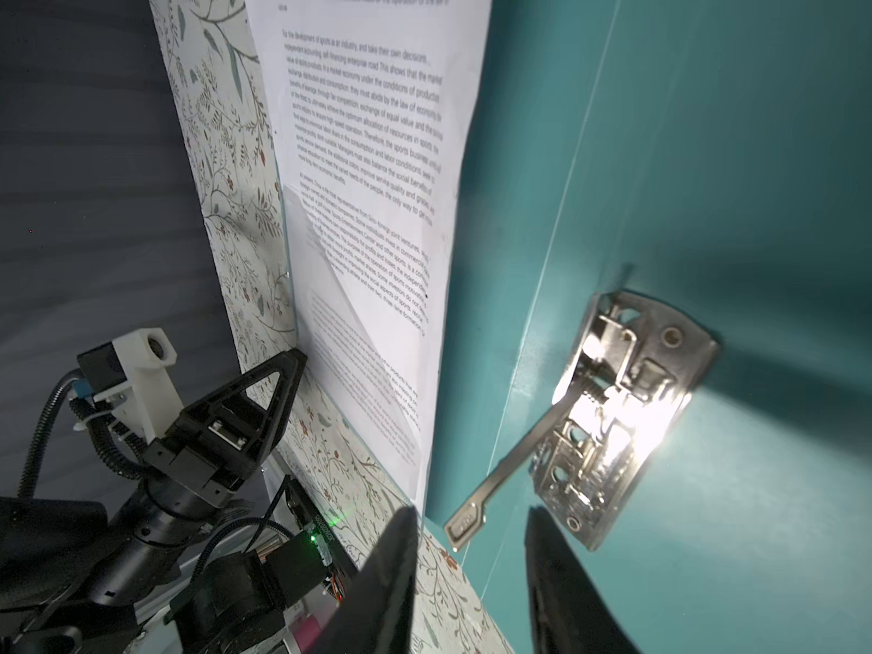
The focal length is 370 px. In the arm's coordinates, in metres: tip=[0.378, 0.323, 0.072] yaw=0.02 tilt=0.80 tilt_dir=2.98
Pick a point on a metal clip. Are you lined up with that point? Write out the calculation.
Metal clip: pixel (642, 357)
Going straight down, the gripper lands at: (583, 425)
Offset right in the picture ≈ 0.016 m
Offset up in the picture ≈ 0.032 m
Picture right, in the arm's axes = (cos(yaw), sin(yaw)) = (cos(0.02), sin(0.02)) = (1.000, 0.020)
Picture up, in the arm's axes = (-sin(yaw), cos(yaw)) = (-0.020, 1.000)
Move = offset right × picture right + offset up × picture up = 0.016 × (1.000, 0.020) + 0.032 × (-0.020, 1.000) = (0.015, 0.032) m
Target = tip + move = (0.378, 0.323) + (0.015, 0.032) = (0.393, 0.355) m
Length of the move = √(0.015² + 0.032²) = 0.035 m
Lined up (within 0.02 m)? 0.035 ≥ 0.02, so no
